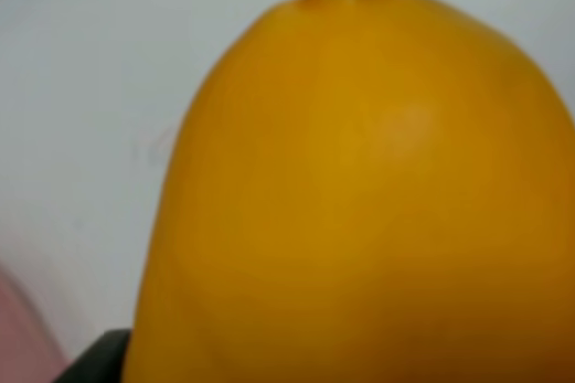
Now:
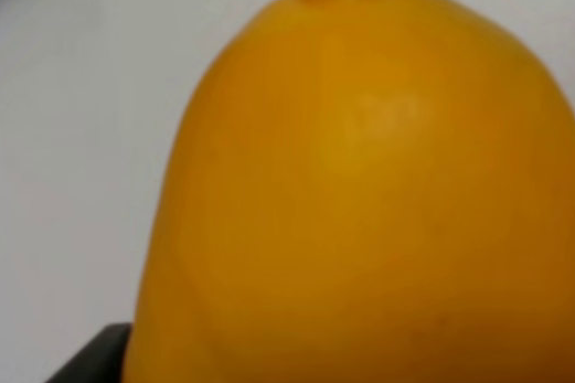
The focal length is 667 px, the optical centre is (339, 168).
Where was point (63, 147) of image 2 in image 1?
out of view
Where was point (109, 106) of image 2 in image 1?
out of view
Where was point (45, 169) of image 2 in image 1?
[184, 9]
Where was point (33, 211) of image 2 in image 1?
[175, 37]
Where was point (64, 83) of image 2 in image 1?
out of view
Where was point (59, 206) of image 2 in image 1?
[192, 35]
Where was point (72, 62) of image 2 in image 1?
out of view
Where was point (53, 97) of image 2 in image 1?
out of view
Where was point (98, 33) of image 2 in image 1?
out of view
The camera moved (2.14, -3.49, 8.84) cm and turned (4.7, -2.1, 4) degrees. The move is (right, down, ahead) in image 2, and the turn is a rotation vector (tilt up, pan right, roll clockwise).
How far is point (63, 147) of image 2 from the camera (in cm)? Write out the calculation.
Same point in image 1: out of view, so can't triangulate
Depth by eye ≈ 16.8 cm
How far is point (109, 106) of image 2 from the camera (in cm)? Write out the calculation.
Same point in image 1: out of view, so can't triangulate
Depth by eye ≈ 16.6 cm
